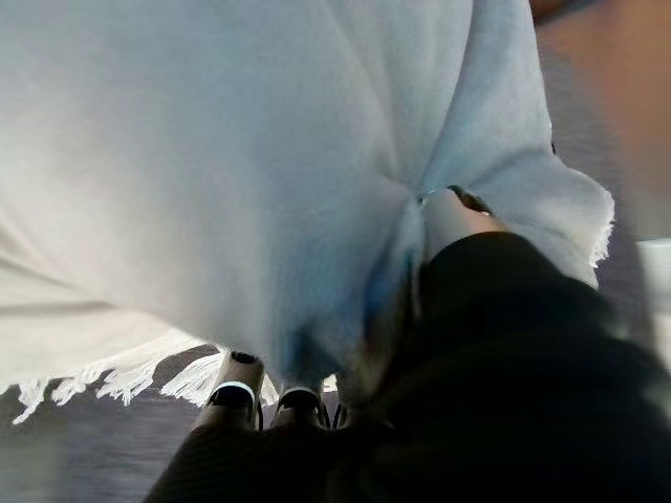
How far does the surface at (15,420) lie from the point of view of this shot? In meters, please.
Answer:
0.192 m
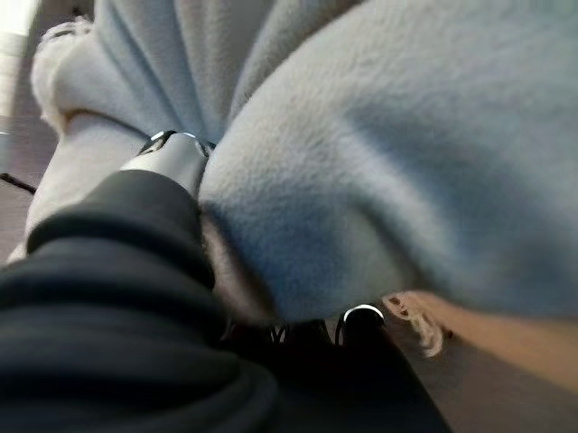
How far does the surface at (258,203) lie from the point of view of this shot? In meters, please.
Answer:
0.076 m
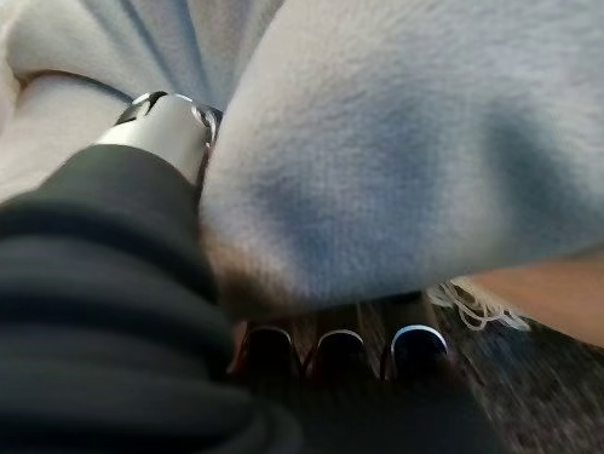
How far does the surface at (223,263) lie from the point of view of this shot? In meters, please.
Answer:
0.078 m
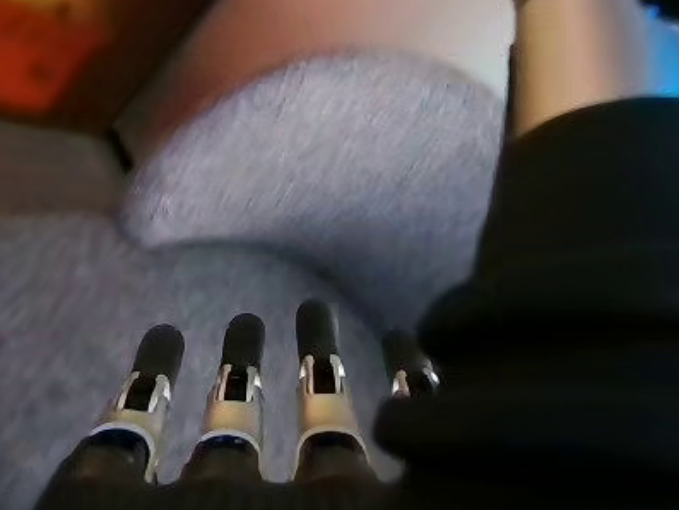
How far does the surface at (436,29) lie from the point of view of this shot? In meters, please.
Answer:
0.936 m
